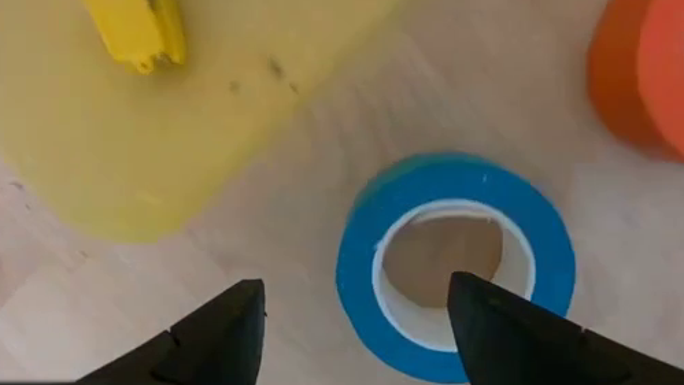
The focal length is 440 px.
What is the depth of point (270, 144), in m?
0.14
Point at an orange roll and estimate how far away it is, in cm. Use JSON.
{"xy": [676, 60], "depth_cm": 9.6}
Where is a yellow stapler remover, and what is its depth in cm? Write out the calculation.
Position in the image: (133, 15)
Edge pixels: (96, 23), (176, 2)
Span in the image = sqrt((176 - 96)**2 + (23 - 2)**2) = 83 px
Real span ~ 2.3 cm
Depth = focal length * real span / span in the image = 440 * 2.3 / 83 = 12.2 cm
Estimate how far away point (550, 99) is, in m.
0.12
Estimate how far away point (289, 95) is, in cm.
13.4
